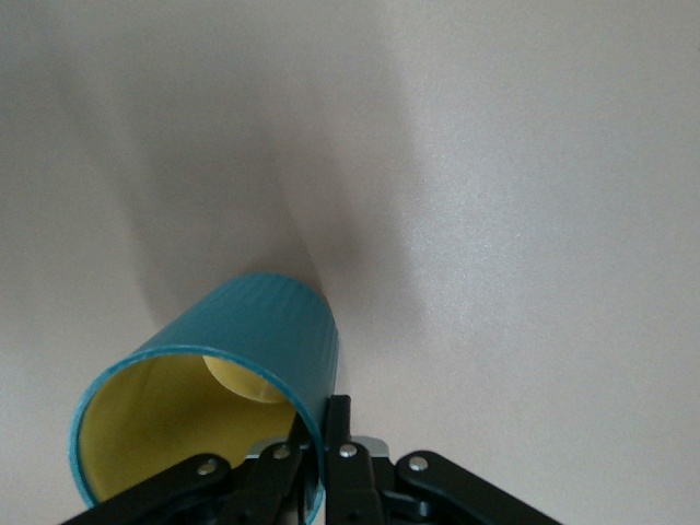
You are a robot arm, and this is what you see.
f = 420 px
further back: the point at [299, 36] or the point at [6, 394]:
point at [6, 394]
viewer distance to the cup near [213, 395] (mm):
206
the point at [155, 327] depth (from camera) (mm):
222
distance from the cup near [213, 395] to the point at [6, 394] (mm):
130
